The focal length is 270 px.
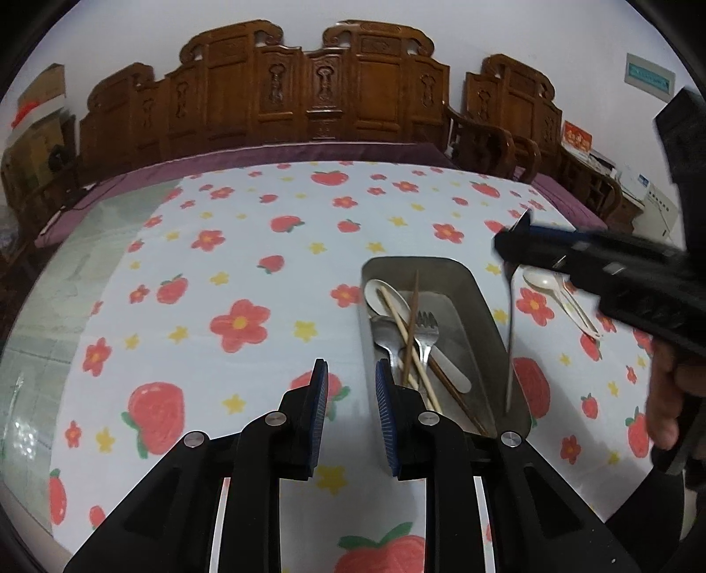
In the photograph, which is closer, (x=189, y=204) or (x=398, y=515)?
(x=398, y=515)

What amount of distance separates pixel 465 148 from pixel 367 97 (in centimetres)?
50.5

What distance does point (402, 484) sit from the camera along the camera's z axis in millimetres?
182

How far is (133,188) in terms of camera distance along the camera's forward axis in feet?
2.585

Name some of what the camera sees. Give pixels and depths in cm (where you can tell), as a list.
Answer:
- spoon handle [512, 335]
- fork [426, 331]: 26.1 cm
- tray [468, 276]: 27.6 cm

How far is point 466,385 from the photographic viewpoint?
22.6cm

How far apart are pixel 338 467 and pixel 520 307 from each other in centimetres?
30.0

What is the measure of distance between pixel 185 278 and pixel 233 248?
8.3 centimetres

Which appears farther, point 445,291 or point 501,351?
point 445,291

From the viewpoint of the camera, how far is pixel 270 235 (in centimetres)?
38.6

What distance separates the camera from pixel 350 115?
1031 millimetres

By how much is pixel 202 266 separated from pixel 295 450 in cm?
33.9

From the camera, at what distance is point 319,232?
0.397 metres

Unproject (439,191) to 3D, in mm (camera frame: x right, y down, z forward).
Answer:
(187, -233, 532)

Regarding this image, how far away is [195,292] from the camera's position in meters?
0.304

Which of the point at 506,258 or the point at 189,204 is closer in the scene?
the point at 506,258

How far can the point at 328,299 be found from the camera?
1.011ft

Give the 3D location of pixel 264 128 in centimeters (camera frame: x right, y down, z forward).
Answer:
(-40.6, -78.5, 101.7)
